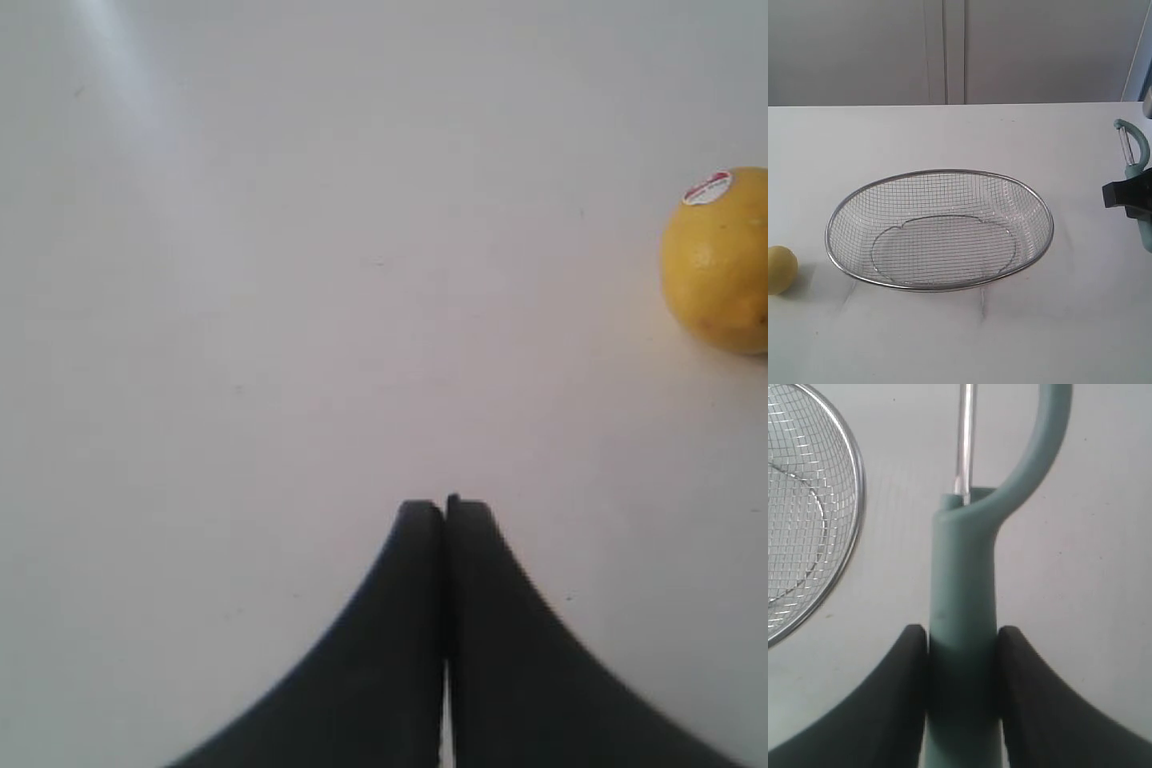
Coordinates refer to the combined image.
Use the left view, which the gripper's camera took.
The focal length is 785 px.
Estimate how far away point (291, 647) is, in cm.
22.0
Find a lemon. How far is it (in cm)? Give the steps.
Location: (750, 261)
Endpoints: (753, 167), (753, 356)
Span in the image = 356 - 167 = 189 px
True span ~ 6.0 cm
Distance = focal length * true span / span in the image = 785 * 6.0 / 189 = 24.9 cm
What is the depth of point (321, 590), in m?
0.23
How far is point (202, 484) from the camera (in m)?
0.26
